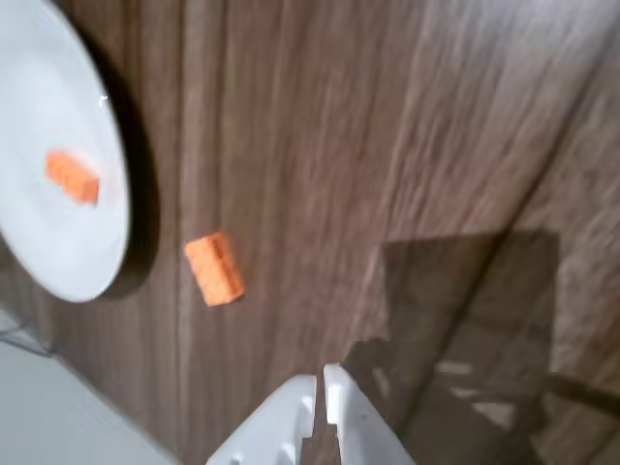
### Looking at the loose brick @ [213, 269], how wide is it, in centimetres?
My estimate is 2 cm.

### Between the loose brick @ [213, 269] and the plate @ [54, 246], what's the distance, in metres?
I'd say 0.16 m.

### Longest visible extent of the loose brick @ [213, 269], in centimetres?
I'd guess 4 cm.

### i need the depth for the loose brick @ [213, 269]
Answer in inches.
7 in or so.

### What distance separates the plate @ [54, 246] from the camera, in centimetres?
Around 26 cm.

